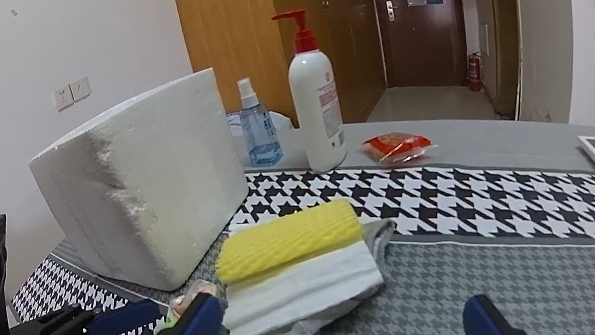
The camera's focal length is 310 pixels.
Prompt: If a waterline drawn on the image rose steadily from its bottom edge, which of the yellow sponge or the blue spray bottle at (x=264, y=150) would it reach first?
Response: The yellow sponge

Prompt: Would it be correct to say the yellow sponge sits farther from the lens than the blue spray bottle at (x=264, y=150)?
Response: No

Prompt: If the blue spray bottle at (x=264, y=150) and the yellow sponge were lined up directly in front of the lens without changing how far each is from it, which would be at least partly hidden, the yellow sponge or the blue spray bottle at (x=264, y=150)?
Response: The blue spray bottle

